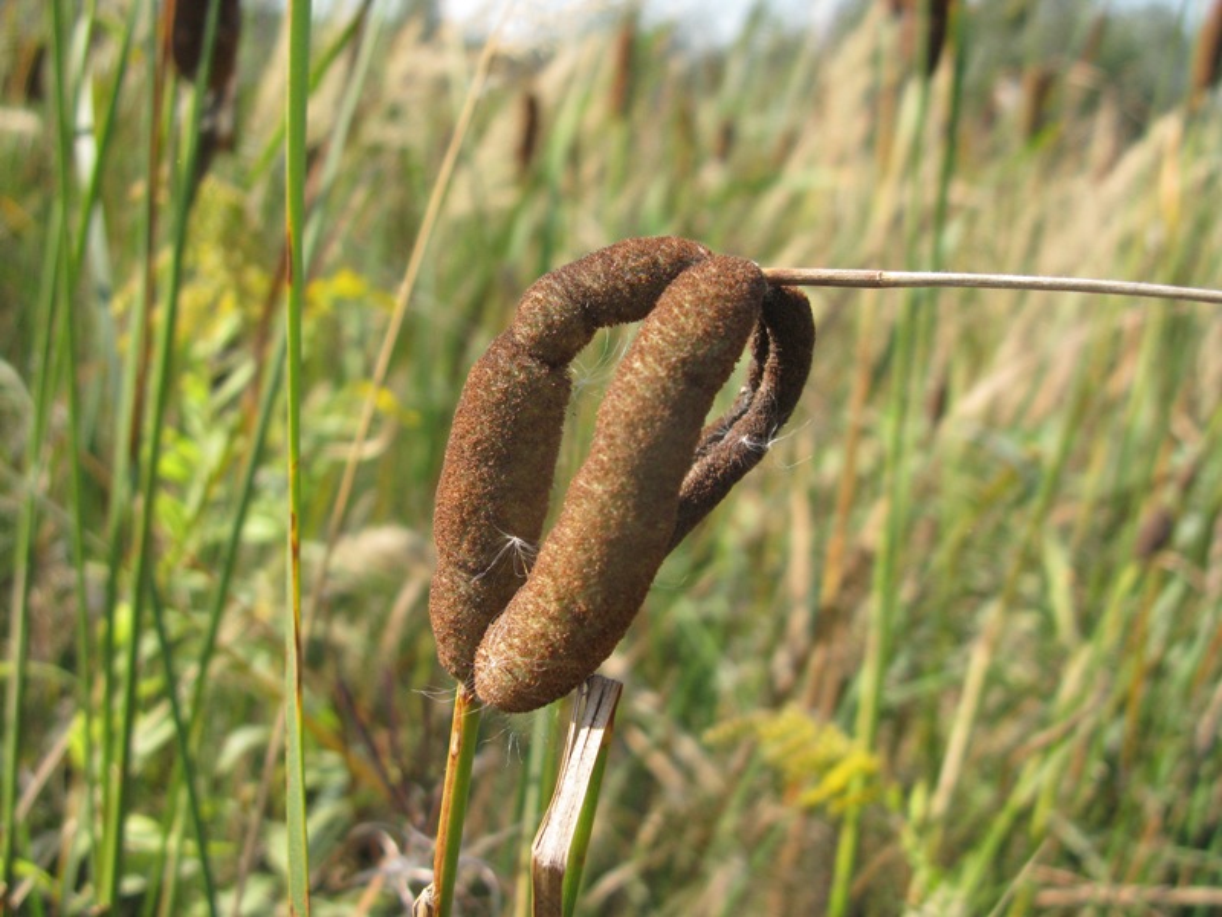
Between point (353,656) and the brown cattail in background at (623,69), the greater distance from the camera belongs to the brown cattail in background at (623,69).
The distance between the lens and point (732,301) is 55 centimetres.
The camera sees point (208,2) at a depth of 105 centimetres.
